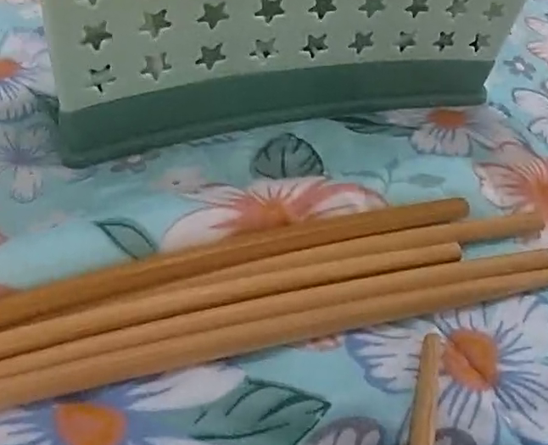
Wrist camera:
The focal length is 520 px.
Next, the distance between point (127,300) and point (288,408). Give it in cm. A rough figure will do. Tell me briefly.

Straight line: 5 centimeters.

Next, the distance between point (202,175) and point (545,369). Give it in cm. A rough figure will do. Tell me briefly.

Straight line: 12 centimeters.

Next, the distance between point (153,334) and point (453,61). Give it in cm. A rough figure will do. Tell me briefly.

Straight line: 16 centimeters.

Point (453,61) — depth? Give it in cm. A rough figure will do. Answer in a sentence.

Its depth is about 20 centimeters.

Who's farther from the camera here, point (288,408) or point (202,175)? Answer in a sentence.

That would be point (202,175).

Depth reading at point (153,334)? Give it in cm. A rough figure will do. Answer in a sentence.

That's 12 centimeters.

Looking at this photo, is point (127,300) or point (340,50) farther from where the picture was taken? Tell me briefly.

Point (340,50), by depth.

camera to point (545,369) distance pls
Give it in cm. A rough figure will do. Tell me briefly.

12 centimeters or so.

